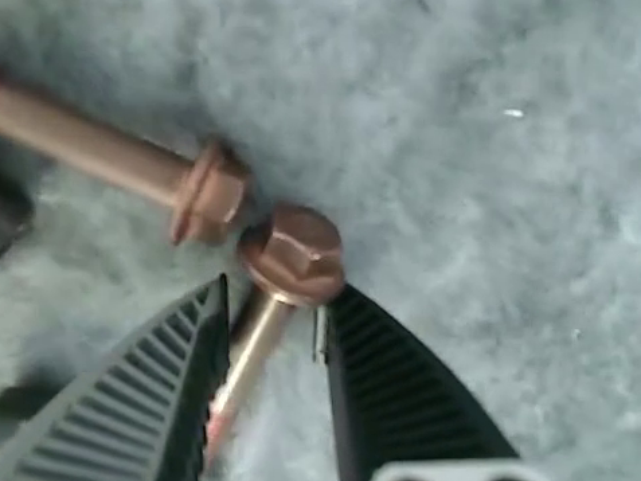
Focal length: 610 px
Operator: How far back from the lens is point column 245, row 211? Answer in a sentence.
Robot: The range from the camera to point column 245, row 211 is 124 millimeters.
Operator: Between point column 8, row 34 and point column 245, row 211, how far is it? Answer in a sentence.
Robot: Point column 245, row 211 and point column 8, row 34 are 55 millimeters apart.
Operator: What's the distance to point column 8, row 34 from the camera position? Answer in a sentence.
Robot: The distance between the camera and point column 8, row 34 comes out to 108 millimeters.
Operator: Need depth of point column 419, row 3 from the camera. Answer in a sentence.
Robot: In this image, the depth of point column 419, row 3 is roughly 106 millimeters.
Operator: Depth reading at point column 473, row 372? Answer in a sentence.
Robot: The estimated depth of point column 473, row 372 from the camera is 142 millimeters.
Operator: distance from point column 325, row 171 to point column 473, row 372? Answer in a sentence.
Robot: The 3D distance between point column 325, row 171 and point column 473, row 372 comes to 60 millimeters.
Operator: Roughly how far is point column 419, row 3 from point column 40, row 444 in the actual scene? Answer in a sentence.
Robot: Point column 419, row 3 and point column 40, row 444 sit about 93 millimeters from each other.
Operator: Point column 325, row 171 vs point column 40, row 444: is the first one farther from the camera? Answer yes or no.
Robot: yes
